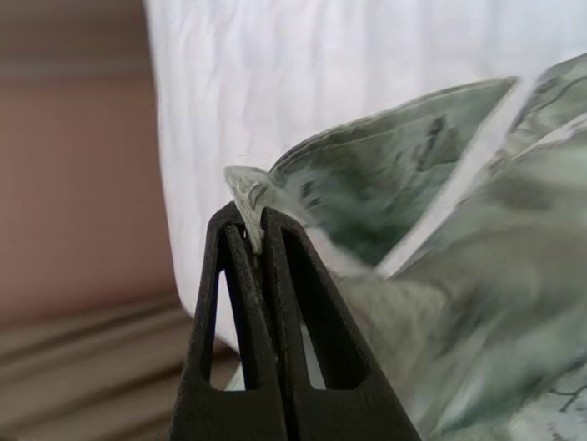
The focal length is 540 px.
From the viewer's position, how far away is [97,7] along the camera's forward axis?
1441 millimetres

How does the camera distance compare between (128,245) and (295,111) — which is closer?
(295,111)

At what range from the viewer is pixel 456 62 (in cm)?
43.7

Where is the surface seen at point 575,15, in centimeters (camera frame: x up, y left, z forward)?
(12.6, -17.2, 36.3)

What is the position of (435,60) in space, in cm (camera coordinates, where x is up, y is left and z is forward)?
(12.6, -11.0, 45.2)

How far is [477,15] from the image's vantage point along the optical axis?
414mm

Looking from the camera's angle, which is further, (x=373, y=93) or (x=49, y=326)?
(x=49, y=326)

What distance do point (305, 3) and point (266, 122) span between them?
144 mm

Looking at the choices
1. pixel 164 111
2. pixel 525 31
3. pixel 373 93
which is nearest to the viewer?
pixel 525 31

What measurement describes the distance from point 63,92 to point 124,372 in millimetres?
817

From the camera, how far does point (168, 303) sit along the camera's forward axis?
5.548ft

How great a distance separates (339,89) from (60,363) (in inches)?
48.24

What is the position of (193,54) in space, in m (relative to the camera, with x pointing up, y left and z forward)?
(0.234, 0.145, 0.755)

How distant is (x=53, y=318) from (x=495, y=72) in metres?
1.453

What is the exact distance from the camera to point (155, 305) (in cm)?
166.4

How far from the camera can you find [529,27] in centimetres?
38.6

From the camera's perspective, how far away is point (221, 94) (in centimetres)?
72.0

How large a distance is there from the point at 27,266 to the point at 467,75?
1.382m

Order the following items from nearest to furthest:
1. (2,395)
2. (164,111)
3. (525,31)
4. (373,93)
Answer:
(525,31)
(373,93)
(164,111)
(2,395)

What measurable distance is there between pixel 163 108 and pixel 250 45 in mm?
269

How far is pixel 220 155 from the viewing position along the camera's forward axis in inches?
29.46

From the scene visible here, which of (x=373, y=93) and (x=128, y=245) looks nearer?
(x=373, y=93)

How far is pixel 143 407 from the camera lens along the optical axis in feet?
4.841
